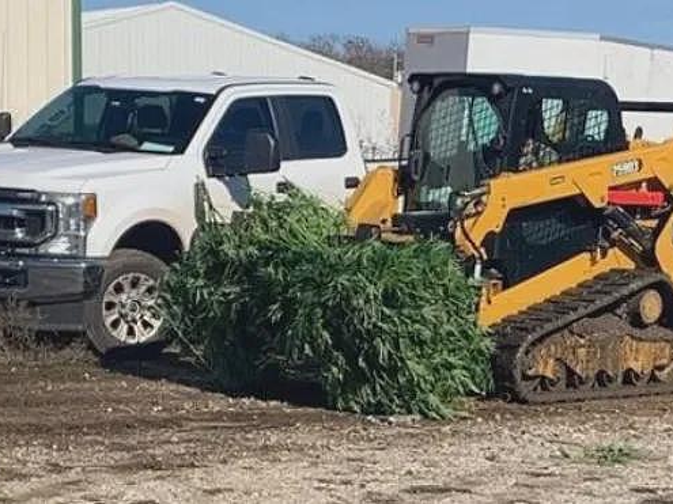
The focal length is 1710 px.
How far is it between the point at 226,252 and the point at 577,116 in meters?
2.80

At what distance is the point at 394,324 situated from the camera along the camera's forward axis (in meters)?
10.5

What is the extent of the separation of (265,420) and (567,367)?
88.8 inches

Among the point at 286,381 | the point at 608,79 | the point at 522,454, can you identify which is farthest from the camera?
the point at 608,79

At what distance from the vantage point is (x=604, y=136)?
1261cm

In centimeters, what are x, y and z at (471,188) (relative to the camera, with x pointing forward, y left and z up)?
(1195, -94, 45)

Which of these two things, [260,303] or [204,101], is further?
[204,101]

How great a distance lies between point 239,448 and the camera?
31.7ft

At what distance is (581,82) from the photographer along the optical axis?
12.4m

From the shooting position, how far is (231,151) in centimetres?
1356

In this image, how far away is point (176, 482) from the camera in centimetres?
869

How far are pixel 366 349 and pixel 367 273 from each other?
47cm

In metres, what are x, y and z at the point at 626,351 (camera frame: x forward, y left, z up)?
(11.96, -2.03, -0.70)

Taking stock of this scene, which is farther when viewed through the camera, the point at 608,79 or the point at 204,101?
the point at 608,79

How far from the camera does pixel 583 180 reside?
39.7ft

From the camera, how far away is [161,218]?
13042mm

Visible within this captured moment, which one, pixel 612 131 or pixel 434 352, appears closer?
pixel 434 352

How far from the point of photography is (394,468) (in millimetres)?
9207

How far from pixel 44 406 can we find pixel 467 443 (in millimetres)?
2768

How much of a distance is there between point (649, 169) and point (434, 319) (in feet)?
9.08

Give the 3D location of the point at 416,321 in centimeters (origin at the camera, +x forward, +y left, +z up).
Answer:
(1055, -49, -43)

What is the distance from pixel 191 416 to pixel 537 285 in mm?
2691

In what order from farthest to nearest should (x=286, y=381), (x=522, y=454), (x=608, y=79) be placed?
(x=608, y=79) → (x=286, y=381) → (x=522, y=454)
